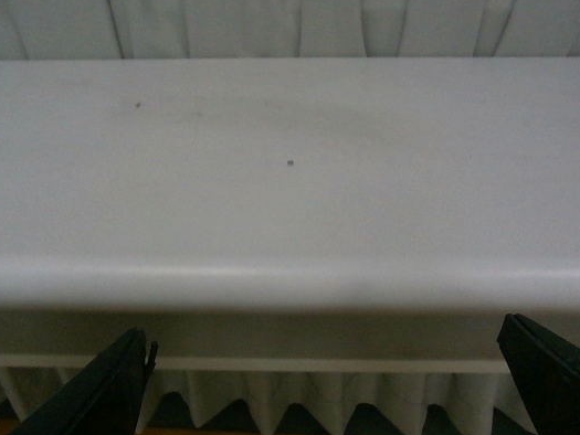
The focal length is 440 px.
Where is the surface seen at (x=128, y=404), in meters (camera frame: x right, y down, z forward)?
(-0.032, 0.038, 0.085)

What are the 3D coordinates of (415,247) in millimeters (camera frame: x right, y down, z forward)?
(77, 19, 271)

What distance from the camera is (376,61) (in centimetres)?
58.3

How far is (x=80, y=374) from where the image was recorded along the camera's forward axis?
0.079 m

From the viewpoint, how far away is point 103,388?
76 millimetres

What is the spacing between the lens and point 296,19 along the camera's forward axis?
1.738ft

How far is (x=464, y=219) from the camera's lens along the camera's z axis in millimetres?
298

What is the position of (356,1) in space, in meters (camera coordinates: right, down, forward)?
(0.077, -0.253, 0.524)

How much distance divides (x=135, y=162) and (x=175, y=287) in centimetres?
17.6

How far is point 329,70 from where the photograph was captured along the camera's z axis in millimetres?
556

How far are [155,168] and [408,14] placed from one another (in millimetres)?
355

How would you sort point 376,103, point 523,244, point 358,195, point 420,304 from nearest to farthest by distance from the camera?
point 420,304 → point 523,244 → point 358,195 → point 376,103

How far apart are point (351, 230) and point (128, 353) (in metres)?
0.216

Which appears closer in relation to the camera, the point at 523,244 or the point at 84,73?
the point at 523,244

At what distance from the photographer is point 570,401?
0.261ft

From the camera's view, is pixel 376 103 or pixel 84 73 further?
pixel 84 73

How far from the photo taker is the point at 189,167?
0.366 metres

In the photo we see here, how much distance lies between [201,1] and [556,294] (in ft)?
1.552

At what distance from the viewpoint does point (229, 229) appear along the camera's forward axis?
28.8 cm

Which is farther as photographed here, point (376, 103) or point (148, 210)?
point (376, 103)

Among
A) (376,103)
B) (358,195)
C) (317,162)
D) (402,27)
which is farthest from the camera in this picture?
(402,27)

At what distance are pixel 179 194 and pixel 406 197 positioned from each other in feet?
0.549

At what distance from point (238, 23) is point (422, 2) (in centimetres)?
21.5
